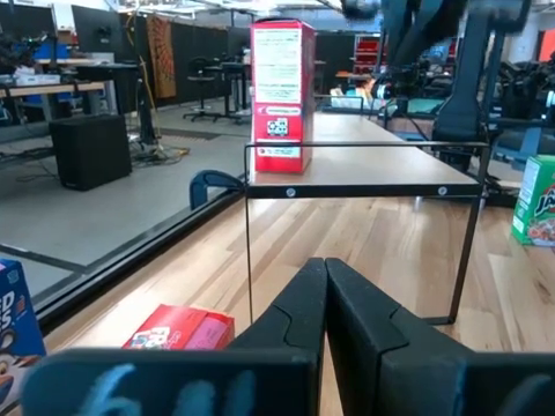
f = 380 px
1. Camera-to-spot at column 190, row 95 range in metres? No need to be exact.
5.4 meters.
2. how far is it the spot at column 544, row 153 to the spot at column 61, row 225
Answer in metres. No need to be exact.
3.5 meters.
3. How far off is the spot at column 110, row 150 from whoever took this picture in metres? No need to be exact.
3.5 meters.
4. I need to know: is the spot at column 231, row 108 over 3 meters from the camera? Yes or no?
Yes.
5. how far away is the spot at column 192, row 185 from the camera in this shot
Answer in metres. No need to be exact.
0.7 meters.
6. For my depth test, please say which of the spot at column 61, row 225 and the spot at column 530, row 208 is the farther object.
The spot at column 61, row 225.
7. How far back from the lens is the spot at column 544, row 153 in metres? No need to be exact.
2.5 meters.
